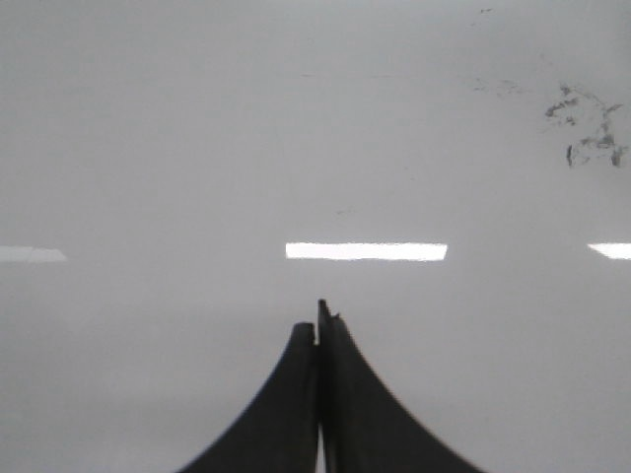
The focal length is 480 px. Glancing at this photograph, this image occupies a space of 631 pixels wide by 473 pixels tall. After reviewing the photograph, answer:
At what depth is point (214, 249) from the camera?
13.06 inches

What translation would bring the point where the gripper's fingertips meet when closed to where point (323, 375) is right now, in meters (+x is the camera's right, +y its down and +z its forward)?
(-0.001, -0.004, -0.027)

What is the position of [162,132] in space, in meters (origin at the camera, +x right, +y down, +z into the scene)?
(-0.106, -0.065, 0.343)

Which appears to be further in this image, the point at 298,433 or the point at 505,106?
the point at 505,106

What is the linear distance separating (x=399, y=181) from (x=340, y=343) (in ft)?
0.803

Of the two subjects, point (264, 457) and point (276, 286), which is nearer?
point (264, 457)

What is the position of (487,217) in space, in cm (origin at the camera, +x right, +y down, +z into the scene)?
(11.7, -0.5, 32.7)

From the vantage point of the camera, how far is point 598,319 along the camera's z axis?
317mm

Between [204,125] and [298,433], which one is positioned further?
[204,125]

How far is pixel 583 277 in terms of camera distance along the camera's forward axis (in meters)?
0.320

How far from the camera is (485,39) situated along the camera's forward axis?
13.42 inches

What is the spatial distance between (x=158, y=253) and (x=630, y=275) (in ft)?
1.027

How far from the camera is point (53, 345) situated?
1.079ft

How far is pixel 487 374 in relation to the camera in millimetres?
316

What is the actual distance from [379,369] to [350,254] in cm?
7.7

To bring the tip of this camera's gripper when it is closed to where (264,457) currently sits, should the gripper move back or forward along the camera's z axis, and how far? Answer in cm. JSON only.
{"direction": "back", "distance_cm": 5.2}

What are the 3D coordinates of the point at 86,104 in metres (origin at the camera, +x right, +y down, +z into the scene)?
(-0.161, -0.085, 0.347)

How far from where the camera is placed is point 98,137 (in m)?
0.344

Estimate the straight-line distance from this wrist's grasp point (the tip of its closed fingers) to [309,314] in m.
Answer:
0.210

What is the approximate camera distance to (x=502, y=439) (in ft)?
1.023

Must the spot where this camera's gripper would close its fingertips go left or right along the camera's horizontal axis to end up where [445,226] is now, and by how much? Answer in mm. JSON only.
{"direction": "right", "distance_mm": 86}

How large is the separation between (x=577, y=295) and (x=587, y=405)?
0.070 m

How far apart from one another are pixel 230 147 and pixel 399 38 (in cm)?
14.2

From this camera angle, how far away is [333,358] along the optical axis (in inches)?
3.67

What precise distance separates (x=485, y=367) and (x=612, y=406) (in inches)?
3.25
